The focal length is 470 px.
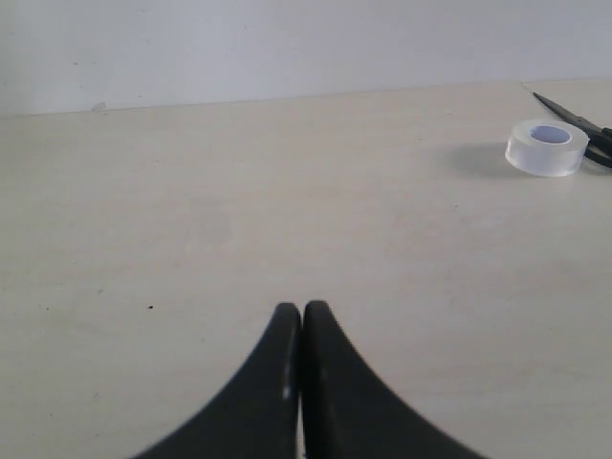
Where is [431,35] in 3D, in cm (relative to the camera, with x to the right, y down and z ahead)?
(17.1, -23.3, 63.9)

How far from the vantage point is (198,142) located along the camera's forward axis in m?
0.583

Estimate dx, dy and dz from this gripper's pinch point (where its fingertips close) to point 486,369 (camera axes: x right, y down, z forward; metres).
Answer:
(0.118, 0.072, 0.187)

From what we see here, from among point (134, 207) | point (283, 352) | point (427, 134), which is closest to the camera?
point (283, 352)

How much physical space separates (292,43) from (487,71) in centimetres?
28.1

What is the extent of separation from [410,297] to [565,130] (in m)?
0.274

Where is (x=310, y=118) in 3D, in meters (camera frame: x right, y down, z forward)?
(0.007, -0.122, 0.630)

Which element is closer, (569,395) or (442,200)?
(569,395)

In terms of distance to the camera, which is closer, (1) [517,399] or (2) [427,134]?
(1) [517,399]

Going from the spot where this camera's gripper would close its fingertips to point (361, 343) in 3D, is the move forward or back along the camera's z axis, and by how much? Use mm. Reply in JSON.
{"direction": "forward", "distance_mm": 207}

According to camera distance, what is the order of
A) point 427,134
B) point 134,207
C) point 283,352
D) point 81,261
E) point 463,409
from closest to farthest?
point 283,352
point 463,409
point 81,261
point 134,207
point 427,134

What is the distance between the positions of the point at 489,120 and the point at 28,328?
54.3 centimetres

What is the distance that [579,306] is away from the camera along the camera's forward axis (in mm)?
349

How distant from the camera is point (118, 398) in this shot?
0.985 ft

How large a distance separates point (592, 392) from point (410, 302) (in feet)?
0.405

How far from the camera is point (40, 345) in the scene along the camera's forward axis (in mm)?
337

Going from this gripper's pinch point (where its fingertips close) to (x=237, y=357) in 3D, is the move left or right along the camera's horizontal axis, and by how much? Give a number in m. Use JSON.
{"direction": "left", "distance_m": 0.045}

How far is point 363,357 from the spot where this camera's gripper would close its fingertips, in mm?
212

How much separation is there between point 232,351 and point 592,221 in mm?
337

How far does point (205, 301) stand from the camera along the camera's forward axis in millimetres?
364

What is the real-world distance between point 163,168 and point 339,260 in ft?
0.826

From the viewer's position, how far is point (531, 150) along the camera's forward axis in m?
0.484

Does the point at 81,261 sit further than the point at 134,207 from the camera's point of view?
No

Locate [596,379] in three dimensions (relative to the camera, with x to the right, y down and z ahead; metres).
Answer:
(0.183, 0.107, 0.299)

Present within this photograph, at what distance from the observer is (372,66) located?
2.166ft

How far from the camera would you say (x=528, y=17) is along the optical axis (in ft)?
2.075

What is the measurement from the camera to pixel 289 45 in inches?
24.96
